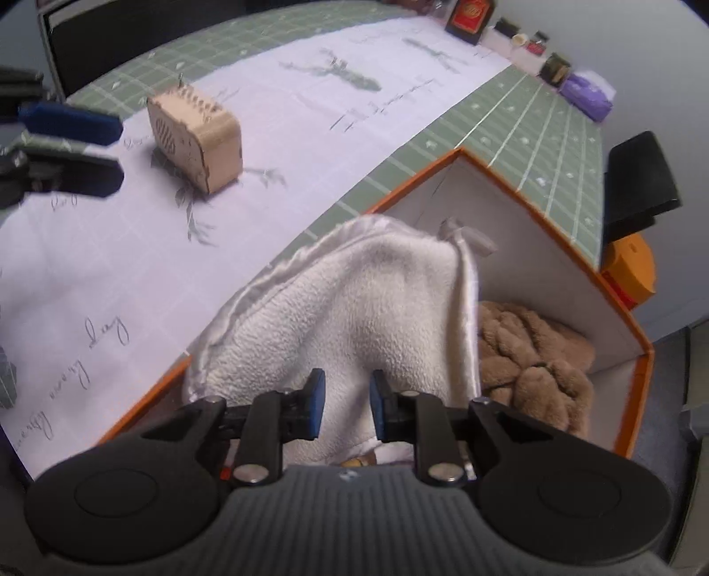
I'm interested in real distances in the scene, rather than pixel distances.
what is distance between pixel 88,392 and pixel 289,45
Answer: 54.8 cm
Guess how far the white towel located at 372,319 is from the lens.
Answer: 12.2 cm
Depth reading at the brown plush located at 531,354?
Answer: 17.9 cm
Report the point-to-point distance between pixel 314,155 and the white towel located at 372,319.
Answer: 24.9 cm
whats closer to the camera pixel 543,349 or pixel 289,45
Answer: pixel 543,349
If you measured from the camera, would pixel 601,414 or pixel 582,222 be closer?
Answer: pixel 601,414
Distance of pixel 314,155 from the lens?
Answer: 31.4 cm
